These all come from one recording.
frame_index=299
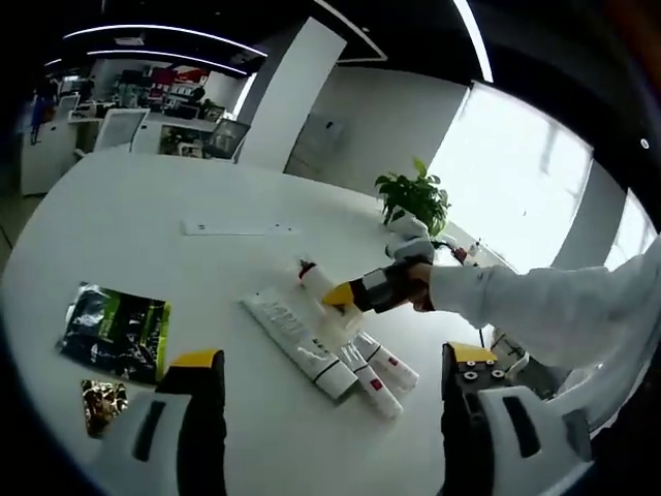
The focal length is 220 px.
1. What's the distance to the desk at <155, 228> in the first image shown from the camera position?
about 31 centimeters
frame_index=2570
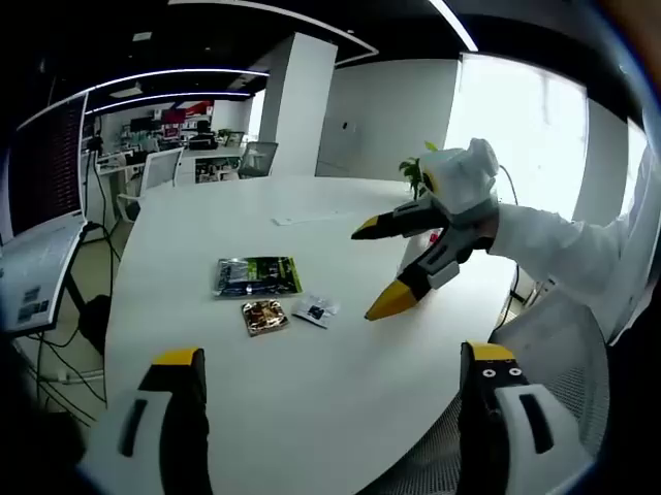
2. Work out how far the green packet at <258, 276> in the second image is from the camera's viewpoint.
about 38 centimeters
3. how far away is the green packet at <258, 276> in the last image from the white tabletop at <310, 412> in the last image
about 26 centimeters
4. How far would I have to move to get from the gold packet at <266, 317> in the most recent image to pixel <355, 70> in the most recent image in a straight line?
about 416 centimeters
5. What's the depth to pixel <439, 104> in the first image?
about 209 centimeters
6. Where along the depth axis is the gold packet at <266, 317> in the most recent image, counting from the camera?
about 31 centimeters
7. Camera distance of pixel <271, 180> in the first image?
about 88 centimeters
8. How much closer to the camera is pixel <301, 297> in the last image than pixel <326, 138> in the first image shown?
281 centimeters
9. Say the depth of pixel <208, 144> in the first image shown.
about 172 centimeters
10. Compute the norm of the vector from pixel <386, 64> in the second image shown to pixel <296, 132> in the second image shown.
about 187 centimeters
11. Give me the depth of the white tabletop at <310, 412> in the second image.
about 19 centimeters
